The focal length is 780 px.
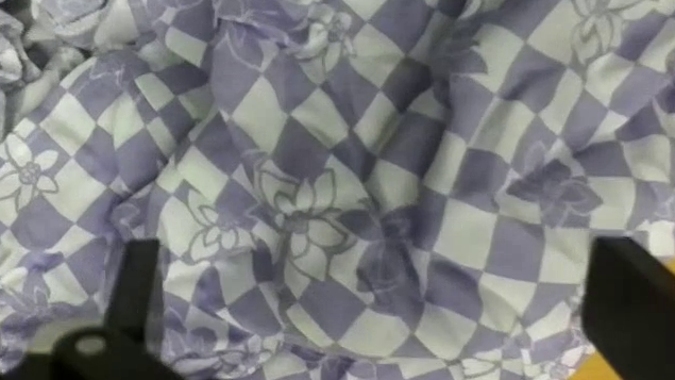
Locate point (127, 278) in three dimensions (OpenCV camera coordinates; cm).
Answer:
(-3.7, 1.5, 13.3)

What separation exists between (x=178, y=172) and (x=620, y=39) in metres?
0.124

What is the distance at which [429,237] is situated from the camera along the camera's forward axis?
0.220 meters

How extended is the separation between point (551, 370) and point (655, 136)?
0.245 ft

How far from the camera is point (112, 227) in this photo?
0.231 meters

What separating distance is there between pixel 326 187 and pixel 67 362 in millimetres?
127

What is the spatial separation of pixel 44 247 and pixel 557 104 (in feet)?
0.503

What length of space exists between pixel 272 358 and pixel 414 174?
0.071 m

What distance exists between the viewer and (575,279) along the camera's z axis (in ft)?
0.745

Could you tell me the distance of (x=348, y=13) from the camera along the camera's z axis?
23.7 centimetres

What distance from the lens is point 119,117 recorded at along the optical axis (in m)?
0.227

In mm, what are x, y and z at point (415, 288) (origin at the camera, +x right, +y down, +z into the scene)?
(21, 28, 224)

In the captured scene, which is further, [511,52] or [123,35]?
[123,35]

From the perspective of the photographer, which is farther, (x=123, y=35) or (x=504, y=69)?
(x=123, y=35)

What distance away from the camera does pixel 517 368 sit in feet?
0.778

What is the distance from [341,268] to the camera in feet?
0.726

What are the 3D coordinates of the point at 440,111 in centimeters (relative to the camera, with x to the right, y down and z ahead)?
(2.8, -2.2, 22.2)

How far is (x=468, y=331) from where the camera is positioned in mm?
223

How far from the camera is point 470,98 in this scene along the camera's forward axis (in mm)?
212

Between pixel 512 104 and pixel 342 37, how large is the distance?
0.055 m
